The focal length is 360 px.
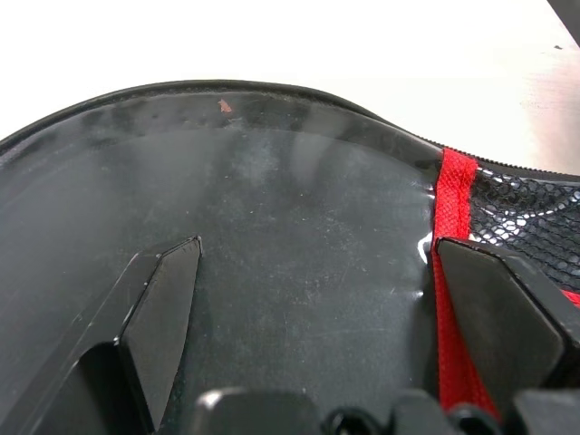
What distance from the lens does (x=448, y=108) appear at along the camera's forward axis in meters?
0.17

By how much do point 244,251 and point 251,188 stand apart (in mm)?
24

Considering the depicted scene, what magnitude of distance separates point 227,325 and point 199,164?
0.06m

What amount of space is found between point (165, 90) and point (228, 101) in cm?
2.6

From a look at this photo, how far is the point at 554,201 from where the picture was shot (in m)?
0.11

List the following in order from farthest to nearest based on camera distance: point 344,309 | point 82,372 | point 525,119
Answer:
point 525,119 → point 344,309 → point 82,372

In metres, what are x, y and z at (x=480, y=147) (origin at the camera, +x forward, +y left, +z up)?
(0.154, -0.082, 0.031)

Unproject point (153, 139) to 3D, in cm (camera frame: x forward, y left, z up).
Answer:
(13.4, 5.2, 3.0)

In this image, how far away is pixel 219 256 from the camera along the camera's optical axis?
4.31 inches

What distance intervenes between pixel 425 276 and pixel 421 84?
118 mm

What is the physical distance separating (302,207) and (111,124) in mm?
80

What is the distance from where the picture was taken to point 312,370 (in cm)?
9.3

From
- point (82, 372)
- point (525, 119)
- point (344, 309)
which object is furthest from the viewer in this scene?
point (525, 119)

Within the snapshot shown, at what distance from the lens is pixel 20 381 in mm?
86

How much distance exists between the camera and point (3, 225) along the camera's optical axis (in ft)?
0.37

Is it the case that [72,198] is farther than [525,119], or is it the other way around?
[525,119]

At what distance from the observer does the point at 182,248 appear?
93mm

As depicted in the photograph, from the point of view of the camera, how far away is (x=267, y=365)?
0.09m

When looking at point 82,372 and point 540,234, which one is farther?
point 540,234

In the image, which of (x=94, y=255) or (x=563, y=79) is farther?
(x=563, y=79)

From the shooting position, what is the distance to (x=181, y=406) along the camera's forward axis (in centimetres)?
8.6

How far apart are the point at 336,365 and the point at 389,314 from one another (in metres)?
0.02

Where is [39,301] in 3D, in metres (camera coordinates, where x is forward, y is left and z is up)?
(0.100, 0.072, -0.024)
